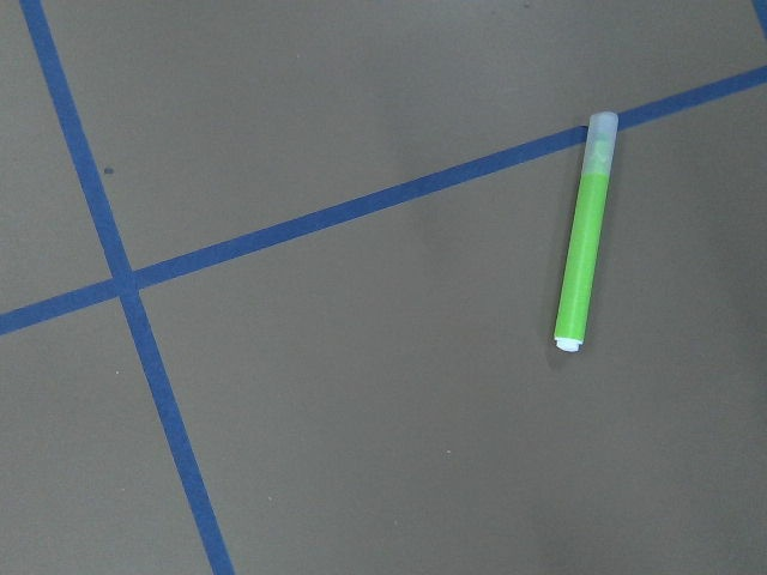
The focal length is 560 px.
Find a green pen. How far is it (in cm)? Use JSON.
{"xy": [603, 125], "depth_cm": 31.2}
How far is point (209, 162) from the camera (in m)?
0.299
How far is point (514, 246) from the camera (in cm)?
31.4
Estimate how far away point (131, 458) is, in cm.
28.7
